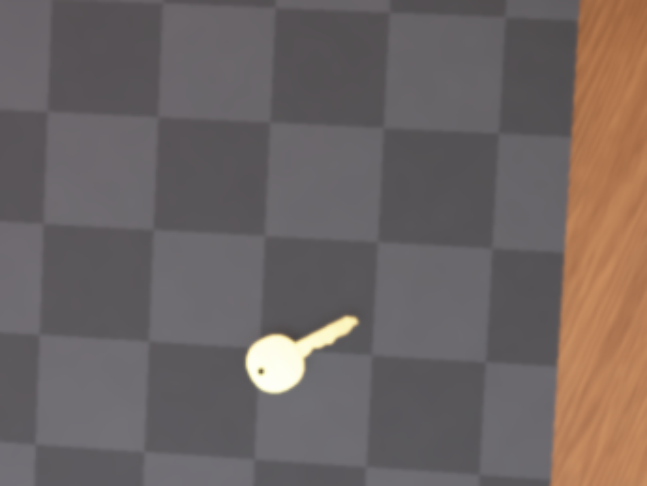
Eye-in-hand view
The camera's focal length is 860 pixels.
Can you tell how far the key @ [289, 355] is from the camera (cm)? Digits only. 36.6
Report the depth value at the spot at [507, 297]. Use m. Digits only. 0.358
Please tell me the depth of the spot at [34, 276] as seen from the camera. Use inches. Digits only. 14.9
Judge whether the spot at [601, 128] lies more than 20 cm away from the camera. Yes.
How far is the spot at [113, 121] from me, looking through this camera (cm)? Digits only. 37.1
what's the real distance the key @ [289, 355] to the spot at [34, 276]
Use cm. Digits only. 11.6
